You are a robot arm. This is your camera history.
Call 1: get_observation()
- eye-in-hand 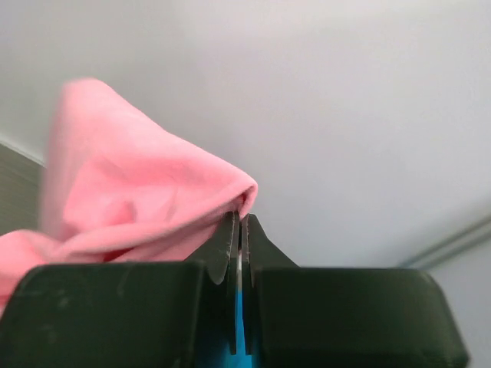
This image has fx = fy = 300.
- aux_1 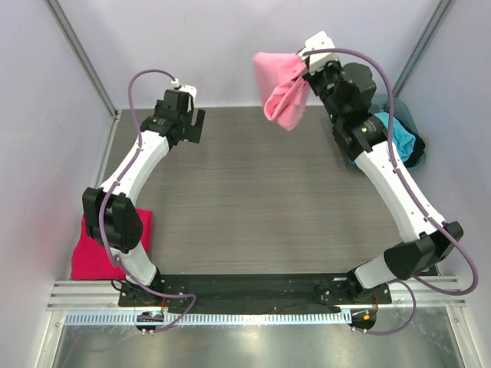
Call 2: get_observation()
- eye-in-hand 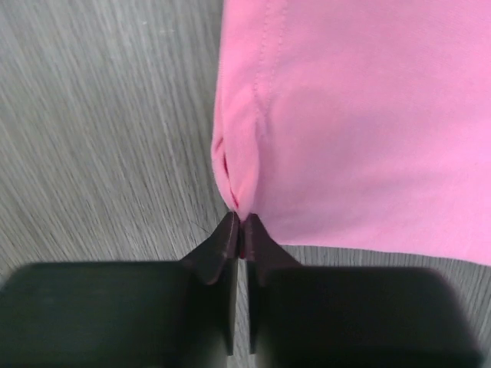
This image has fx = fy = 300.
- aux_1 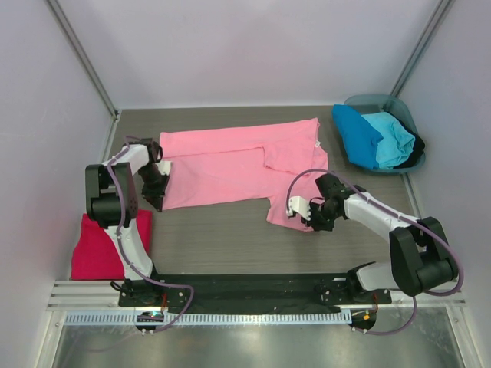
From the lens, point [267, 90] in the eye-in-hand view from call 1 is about 448 mm away.
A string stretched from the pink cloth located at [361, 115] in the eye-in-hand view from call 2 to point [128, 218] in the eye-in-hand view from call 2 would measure 119 mm.
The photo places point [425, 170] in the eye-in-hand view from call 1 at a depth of 483 mm.
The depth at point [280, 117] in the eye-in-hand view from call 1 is 471 mm.
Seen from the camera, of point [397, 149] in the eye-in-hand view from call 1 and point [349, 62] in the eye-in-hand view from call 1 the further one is point [397, 149] in the eye-in-hand view from call 1.
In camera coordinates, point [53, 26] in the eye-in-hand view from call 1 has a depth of 442 mm.
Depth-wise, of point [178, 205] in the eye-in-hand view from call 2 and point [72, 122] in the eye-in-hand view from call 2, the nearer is point [72, 122] in the eye-in-hand view from call 2.
